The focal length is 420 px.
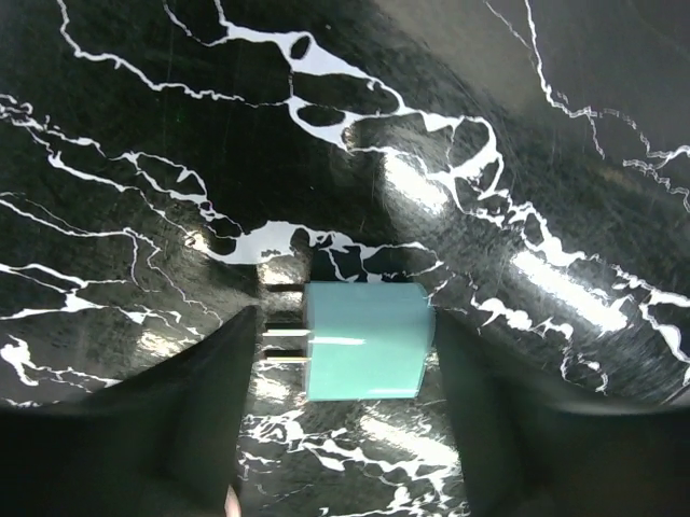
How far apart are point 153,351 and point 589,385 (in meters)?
0.207

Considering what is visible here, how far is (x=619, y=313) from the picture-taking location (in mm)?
193

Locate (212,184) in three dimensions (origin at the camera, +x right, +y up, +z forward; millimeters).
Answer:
(-44, 25, 137)

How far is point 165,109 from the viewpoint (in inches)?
4.88

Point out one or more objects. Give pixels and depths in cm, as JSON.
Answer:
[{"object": "teal plug", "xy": [367, 343], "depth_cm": 14.3}]

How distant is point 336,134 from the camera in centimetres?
13.5

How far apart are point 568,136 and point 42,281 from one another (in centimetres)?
19.0

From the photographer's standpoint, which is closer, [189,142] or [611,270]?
[189,142]

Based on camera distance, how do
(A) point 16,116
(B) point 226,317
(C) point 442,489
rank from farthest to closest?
(C) point 442,489, (B) point 226,317, (A) point 16,116

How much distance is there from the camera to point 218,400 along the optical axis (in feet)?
0.341

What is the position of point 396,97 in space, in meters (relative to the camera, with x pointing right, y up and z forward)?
(0.015, 0.052, 0.133)

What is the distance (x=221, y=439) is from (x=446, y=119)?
0.117 meters

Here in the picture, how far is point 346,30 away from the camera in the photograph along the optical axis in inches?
4.80

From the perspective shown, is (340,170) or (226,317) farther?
(226,317)

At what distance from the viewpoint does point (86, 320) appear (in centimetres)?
15.3

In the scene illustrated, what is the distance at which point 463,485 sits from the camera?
23.9 centimetres

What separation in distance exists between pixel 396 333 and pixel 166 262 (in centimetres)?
8.3

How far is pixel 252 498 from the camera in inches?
8.49
